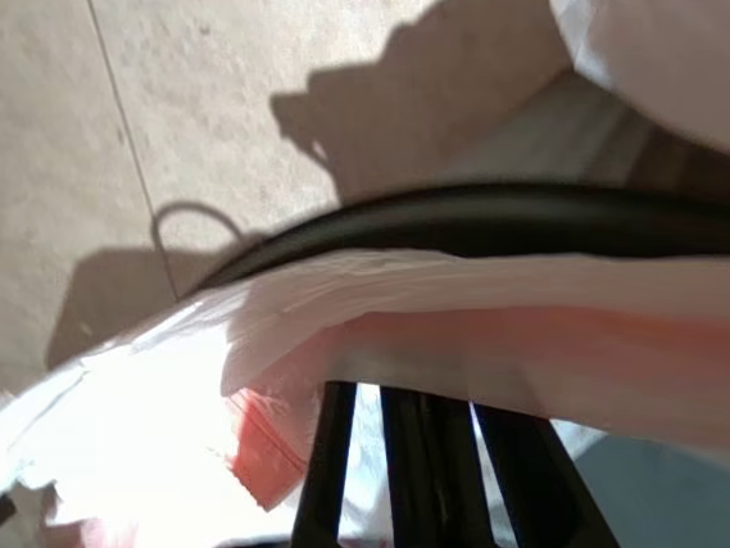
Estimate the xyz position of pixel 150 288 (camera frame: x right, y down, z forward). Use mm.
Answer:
(-150, 10, 577)

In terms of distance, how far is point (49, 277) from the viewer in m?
0.620

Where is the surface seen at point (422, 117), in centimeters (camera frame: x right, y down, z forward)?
(2.9, -7.9, 42.9)

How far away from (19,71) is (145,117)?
98mm

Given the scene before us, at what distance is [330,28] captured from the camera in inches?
16.87

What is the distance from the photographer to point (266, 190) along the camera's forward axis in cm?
49.3

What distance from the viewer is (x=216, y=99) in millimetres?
479

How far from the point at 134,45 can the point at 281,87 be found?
99 millimetres

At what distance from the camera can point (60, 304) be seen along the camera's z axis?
2.063ft

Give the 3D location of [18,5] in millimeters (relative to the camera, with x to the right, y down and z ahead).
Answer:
(-212, -163, 509)

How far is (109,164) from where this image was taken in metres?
0.539

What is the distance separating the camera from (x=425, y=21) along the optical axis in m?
0.405

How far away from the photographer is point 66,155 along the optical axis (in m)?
0.553

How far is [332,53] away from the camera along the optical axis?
0.434 metres
